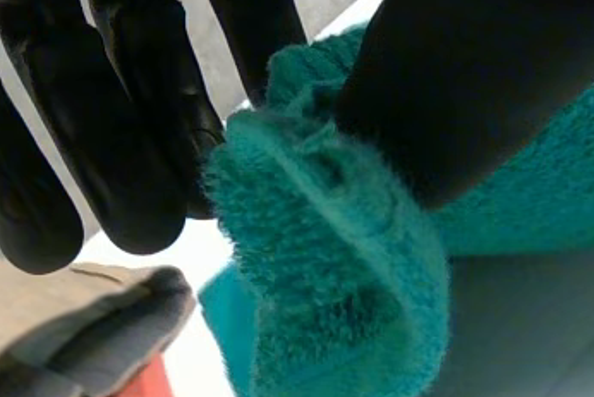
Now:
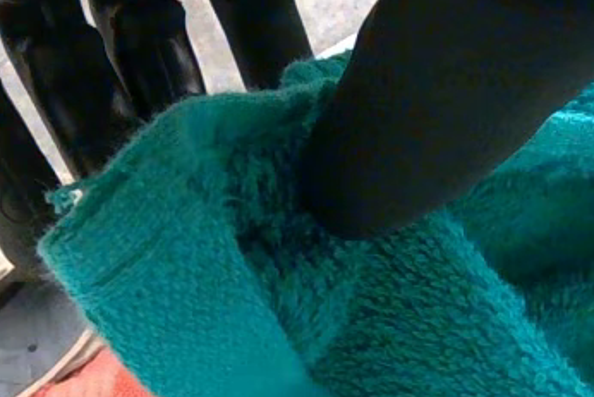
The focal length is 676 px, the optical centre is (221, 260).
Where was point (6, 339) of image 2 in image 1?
out of view
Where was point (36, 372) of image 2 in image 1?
out of view
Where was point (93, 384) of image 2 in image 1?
out of view
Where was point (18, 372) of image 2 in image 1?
out of view
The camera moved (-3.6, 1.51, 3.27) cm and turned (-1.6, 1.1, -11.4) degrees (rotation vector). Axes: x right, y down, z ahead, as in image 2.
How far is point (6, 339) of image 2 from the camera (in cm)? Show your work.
Same point in image 1: out of view, so can't triangulate
Depth ≈ 31.0 cm
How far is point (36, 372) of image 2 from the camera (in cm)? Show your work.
Same point in image 1: out of view, so can't triangulate
Depth ≈ 30.5 cm
